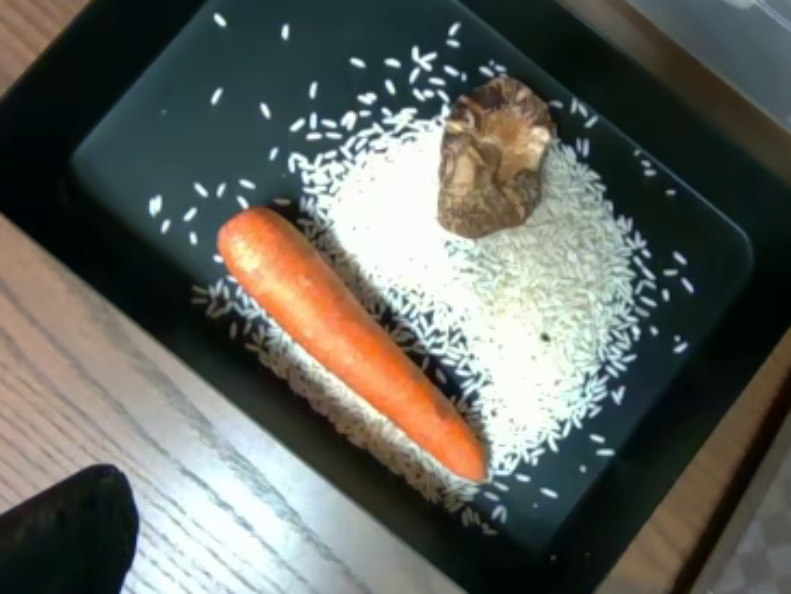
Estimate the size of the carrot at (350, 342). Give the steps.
True span ≈ 13.5 cm
Opposite edges: (231, 218), (481, 480)
Apparent span = √((481 - 231)² + (480 - 218)²) = 362 px
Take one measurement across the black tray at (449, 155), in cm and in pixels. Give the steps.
True span ≈ 19.3 cm
Opposite edges: (245, 409), (565, 13)
Apparent span = √((565 - 245)² + (409 - 13)²) = 509 px
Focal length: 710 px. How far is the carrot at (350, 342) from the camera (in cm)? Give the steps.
Distance from the camera = focal length × true span / apparent span = 710 × 13.5 / 362 = 26.5 cm
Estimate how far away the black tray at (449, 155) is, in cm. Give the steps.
Distance from the camera = focal length × true span / apparent span = 710 × 19.3 / 509 = 26.9 cm
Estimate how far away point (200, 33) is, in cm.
28.9
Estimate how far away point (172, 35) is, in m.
0.288
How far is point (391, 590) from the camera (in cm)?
27.8
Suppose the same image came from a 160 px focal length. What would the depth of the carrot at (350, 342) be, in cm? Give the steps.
Distance from the camera = focal length × true span / apparent span = 160 × 13.5 / 362 = 6.0 cm
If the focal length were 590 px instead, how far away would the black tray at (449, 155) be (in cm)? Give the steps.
Distance from the camera = focal length × true span / apparent span = 590 × 19.3 / 509 = 22.4 cm
